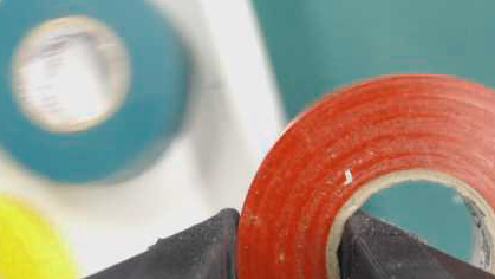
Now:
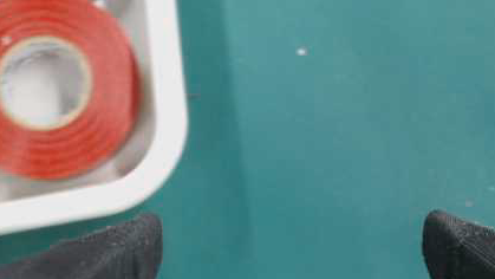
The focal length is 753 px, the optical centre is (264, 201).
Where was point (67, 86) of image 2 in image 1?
hidden
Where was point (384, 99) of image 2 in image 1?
out of view
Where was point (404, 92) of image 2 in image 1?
out of view
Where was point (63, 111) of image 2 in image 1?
out of view
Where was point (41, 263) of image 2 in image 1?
on the gripper
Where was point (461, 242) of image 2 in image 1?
on the gripper
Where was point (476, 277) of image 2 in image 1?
on the gripper
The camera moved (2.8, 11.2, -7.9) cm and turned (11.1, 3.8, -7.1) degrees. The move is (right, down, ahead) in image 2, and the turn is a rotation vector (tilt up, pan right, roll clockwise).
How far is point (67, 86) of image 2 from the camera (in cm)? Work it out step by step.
In image 1: hidden, so can't triangulate
Estimated depth ≈ 32.3 cm
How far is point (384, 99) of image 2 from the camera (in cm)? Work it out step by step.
In image 1: out of view, so can't triangulate
Estimated depth ≈ 29.9 cm
